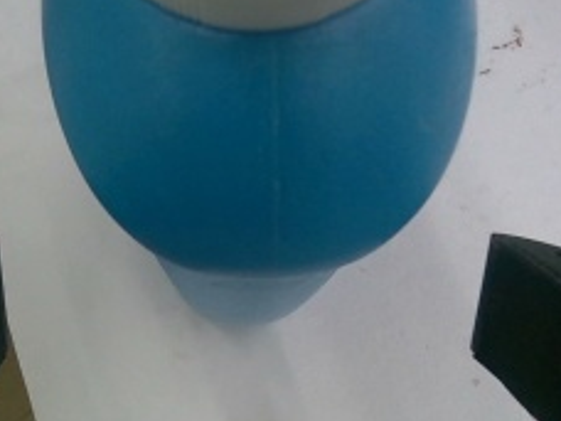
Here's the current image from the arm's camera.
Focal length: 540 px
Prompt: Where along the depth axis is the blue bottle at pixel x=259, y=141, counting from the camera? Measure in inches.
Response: 2 in.

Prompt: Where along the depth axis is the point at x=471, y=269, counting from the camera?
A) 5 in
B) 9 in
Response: B

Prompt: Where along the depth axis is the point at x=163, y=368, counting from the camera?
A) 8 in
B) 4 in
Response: A

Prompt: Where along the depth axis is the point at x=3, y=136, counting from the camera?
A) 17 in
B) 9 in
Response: B

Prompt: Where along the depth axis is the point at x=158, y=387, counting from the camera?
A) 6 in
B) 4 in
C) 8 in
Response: C

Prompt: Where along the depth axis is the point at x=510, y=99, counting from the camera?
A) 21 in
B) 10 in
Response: B

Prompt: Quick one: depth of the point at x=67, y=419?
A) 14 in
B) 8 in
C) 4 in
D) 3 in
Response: B

